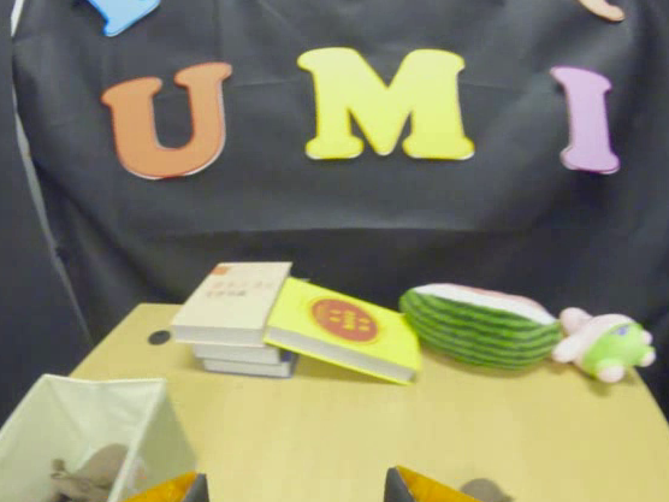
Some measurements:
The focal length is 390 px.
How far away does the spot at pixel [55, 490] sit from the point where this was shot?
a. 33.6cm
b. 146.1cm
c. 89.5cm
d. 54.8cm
a
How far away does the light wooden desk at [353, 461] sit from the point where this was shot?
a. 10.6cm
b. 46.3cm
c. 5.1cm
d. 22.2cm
b
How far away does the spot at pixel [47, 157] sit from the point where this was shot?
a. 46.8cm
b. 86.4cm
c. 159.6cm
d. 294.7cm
b
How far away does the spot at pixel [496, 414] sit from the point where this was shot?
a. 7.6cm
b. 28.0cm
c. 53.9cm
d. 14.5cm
c
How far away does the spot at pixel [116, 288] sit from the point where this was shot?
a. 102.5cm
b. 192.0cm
a
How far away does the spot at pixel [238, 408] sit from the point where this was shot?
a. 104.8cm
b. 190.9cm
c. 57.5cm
c
